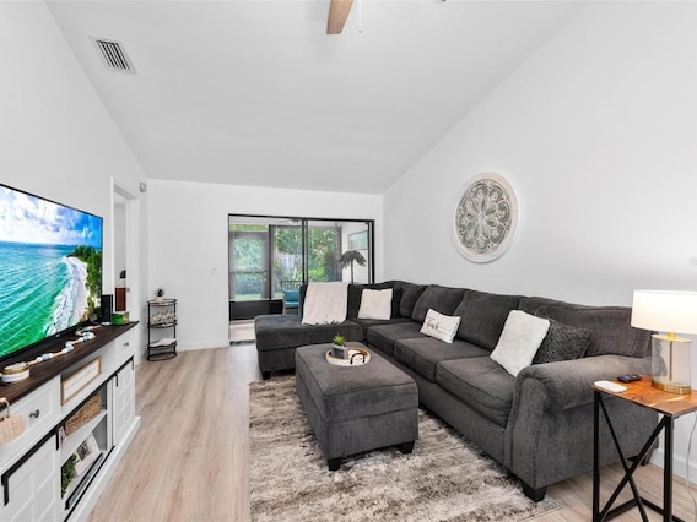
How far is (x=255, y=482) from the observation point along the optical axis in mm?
1814

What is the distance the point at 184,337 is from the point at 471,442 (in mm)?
3868

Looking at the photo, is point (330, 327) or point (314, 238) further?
point (314, 238)

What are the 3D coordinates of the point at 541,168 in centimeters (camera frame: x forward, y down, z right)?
(281, -80, 166)

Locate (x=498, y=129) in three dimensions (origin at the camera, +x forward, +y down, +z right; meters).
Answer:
(3.21, -1.30, 1.48)

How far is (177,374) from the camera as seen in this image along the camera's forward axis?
3.52 metres

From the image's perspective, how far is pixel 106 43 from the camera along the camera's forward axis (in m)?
2.26

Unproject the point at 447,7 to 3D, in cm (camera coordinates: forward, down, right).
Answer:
(234, -183, 71)

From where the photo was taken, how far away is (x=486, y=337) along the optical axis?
276cm

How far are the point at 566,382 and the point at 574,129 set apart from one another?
6.63ft

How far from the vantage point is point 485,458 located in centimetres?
205

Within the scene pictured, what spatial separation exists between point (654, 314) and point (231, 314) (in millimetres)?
5172

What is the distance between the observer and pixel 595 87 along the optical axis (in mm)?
2413

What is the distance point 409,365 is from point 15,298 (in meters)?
2.57

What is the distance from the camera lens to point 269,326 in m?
3.56

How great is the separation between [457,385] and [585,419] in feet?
2.26

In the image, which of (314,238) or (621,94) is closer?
(621,94)

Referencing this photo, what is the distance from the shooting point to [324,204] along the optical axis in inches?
207

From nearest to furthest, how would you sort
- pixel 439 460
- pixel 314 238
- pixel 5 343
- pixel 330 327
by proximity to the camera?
pixel 5 343 < pixel 439 460 < pixel 330 327 < pixel 314 238

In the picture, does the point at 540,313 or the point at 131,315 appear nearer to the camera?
the point at 540,313

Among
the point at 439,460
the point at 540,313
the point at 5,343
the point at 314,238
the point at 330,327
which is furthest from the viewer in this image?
the point at 314,238

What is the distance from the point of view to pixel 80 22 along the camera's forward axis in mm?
2099

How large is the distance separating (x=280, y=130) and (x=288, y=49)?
42.9 inches
